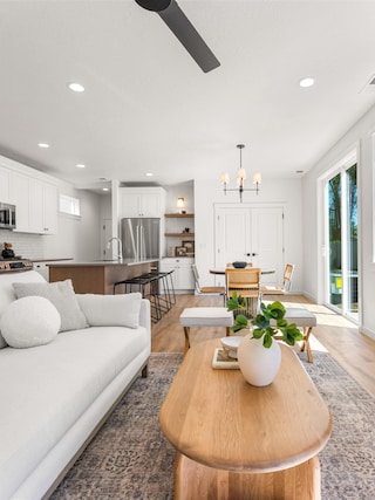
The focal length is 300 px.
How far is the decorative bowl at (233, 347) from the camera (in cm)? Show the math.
Endpoints: (234, 335), (234, 359)
Physical size ~ 12.7 cm
Size in pixels = 359 - 335 = 24 px
Distance from the camera = focal length * physical size / size in pixels = 300 * 12.7 / 24 = 158.8 cm
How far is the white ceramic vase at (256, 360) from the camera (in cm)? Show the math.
Endpoints: (261, 338), (261, 387)
Physical size ~ 21.4 cm
Size in pixels = 387 - 338 = 49 px
Distance from the camera = focal length * physical size / size in pixels = 300 * 21.4 / 49 = 131.0 cm
